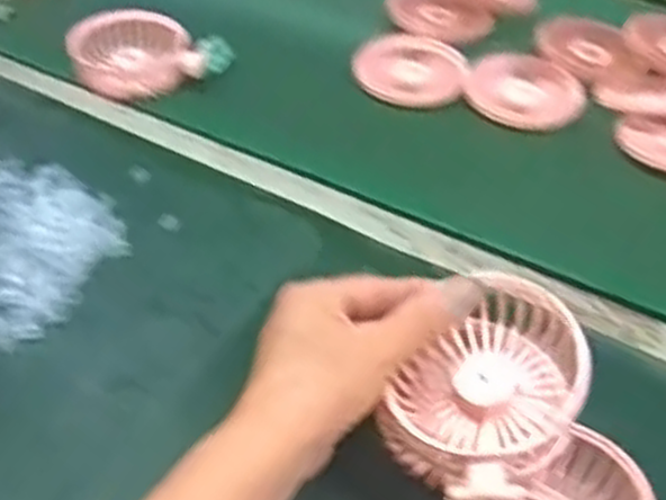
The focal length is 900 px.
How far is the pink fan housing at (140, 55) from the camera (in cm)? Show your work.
Edge pixels: (67, 55), (199, 55)
True size ≈ 10.7 cm
Size in pixels = 199 - 67 = 132 px
Distance from the camera = focal length * true size / size in pixels = 900 * 10.7 / 132 = 73.0 cm
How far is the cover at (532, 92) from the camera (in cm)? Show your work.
Edge pixels: (468, 72), (584, 111)
True size ≈ 9.7 cm
Size in pixels = sqrt((584 - 468)^2 + (111 - 72)^2) = 122 px
Distance from the camera = focal length * true size / size in pixels = 900 * 9.7 / 122 = 71.6 cm
